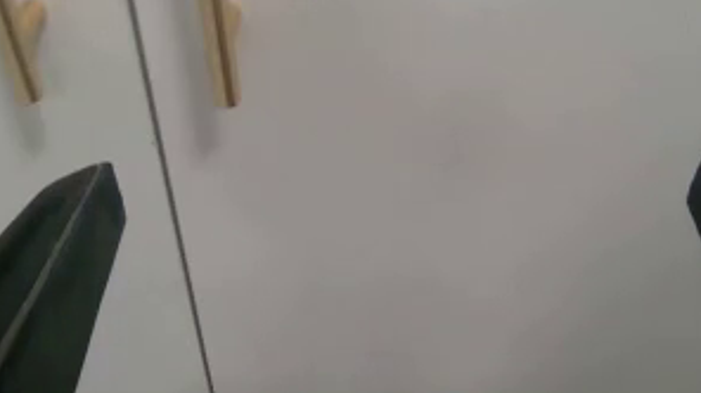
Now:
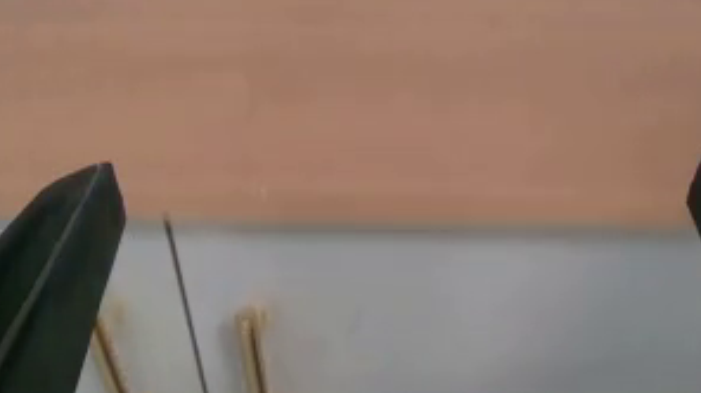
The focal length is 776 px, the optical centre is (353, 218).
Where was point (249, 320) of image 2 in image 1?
out of view
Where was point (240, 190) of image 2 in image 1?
out of view
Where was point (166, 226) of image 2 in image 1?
out of view
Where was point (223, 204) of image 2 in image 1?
out of view
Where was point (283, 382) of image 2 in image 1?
out of view
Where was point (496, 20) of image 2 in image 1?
out of view
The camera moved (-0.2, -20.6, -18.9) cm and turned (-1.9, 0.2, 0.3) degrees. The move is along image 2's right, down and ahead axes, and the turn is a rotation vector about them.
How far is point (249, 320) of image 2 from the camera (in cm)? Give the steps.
Match in image 1: out of view, so can't triangulate
Depth by eye ≈ 39.1 cm
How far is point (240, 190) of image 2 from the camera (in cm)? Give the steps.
Match in image 1: out of view, so can't triangulate
Depth by eye ≈ 33.6 cm
